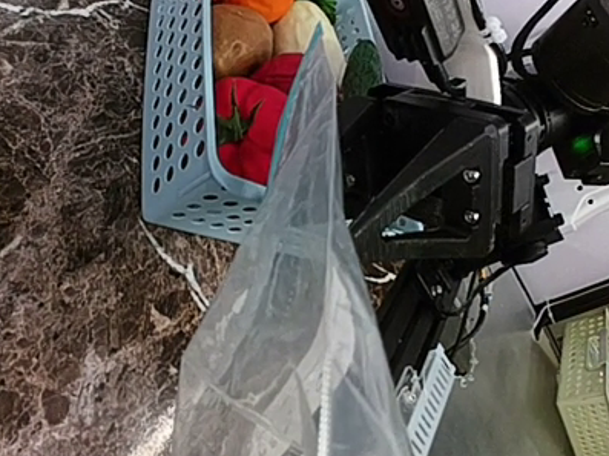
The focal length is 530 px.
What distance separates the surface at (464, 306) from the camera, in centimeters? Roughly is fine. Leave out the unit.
57
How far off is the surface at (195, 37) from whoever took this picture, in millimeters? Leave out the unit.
303
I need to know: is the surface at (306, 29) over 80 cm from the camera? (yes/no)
no
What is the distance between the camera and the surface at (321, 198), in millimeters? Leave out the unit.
122
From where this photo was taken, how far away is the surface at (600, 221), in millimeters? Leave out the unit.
709
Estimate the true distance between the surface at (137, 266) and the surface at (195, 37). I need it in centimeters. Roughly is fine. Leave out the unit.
14
